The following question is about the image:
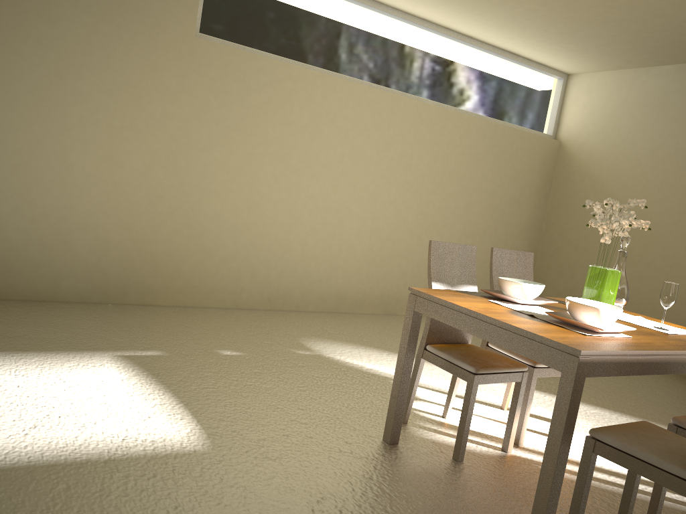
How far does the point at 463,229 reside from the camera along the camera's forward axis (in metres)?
6.53

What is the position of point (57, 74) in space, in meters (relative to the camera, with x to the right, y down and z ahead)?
(-2.05, -1.31, 4.27)

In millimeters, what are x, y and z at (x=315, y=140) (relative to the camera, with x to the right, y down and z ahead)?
(-247, -1059, 5415)

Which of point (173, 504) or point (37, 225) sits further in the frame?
point (37, 225)

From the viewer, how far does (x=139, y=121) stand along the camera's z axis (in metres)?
4.61

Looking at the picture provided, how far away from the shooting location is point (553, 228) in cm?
705

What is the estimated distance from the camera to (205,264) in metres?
5.09

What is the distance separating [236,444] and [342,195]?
335cm

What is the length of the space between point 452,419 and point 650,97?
4550mm

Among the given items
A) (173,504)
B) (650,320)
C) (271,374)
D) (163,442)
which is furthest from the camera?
(271,374)

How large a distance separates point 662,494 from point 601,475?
423mm

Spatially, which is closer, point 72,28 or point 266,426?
point 266,426

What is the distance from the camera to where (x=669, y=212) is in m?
5.89

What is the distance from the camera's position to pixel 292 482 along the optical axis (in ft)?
7.94

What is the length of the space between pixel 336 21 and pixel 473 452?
4034 mm

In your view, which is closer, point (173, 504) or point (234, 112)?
point (173, 504)

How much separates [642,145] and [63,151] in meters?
5.50

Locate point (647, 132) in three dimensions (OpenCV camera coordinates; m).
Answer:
(3.16, -1.29, 6.16)

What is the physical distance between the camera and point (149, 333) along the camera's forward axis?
4137mm

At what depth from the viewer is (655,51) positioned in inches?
224

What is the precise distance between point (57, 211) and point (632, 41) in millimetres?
5183

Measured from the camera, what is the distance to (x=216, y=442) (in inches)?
105

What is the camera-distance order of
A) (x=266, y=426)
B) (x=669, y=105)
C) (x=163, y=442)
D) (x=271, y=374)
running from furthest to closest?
1. (x=669, y=105)
2. (x=271, y=374)
3. (x=266, y=426)
4. (x=163, y=442)
